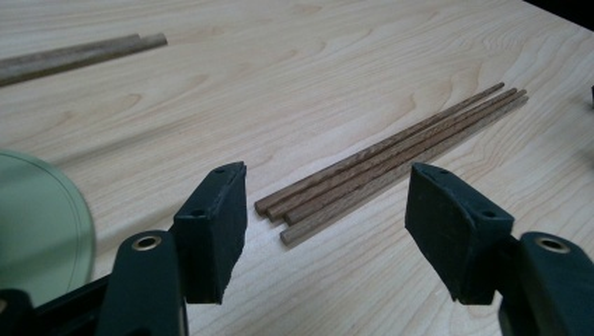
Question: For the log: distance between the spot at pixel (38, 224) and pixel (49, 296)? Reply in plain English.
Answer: It's about 37 mm.

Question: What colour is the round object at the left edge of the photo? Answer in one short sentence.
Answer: The round object is pale green.

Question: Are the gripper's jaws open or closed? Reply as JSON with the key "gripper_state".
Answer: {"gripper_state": "open"}

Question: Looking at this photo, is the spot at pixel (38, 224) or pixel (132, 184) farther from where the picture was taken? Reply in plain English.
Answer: Pixel (132, 184), it's more distant.

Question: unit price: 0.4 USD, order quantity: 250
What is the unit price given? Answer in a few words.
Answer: 0.4 USD

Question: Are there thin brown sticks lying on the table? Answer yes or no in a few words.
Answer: Yes, there are.

